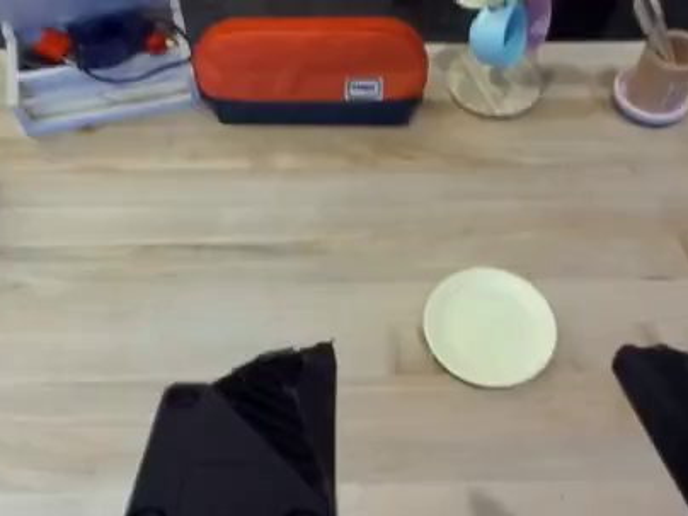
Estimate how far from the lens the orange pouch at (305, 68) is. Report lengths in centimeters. It's 60.5 centimeters away.
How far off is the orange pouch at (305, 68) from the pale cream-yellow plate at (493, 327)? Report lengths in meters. Estimated: 0.308 meters.
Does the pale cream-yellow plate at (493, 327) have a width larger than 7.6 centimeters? yep
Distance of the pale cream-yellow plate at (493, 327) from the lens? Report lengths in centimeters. Maybe 54.3 centimeters.
